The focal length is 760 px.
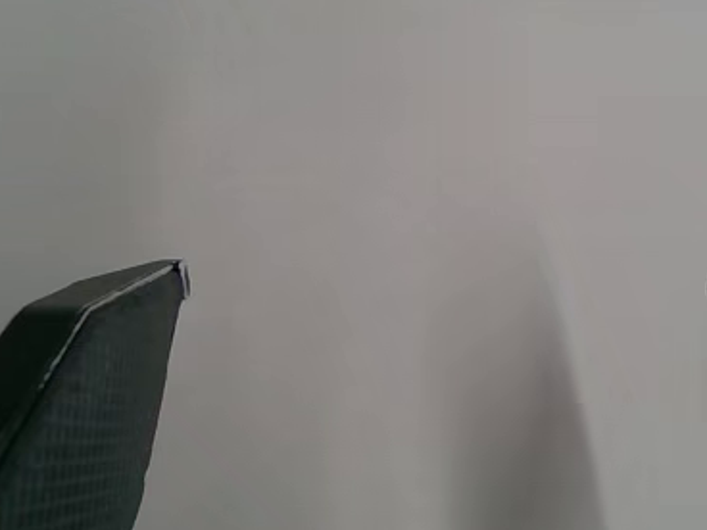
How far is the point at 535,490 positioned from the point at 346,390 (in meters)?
0.031

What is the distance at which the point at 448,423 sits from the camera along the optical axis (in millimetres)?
113

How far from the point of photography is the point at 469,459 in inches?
4.35

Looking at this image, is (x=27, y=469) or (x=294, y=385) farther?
(x=294, y=385)

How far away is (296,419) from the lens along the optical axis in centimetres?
10.7

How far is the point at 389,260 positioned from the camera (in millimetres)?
124

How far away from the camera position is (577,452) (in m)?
0.113

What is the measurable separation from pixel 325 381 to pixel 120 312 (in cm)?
4.0

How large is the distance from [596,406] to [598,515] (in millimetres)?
17

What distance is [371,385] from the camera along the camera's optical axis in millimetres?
113

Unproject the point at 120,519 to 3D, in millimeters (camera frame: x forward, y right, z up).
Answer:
(80, -24, -26)

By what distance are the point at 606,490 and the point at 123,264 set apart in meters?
0.077

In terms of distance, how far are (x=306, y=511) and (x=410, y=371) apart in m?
0.026

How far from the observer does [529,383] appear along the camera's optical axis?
0.388ft

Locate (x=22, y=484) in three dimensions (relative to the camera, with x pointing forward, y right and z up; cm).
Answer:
(6.0, -2.5, -1.7)

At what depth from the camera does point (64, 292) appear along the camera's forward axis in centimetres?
8.1

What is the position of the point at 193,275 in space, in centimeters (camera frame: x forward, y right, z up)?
(11.3, -2.3, -0.1)

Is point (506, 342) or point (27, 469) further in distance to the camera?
point (506, 342)

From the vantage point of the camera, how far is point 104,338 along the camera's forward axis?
7.4 cm
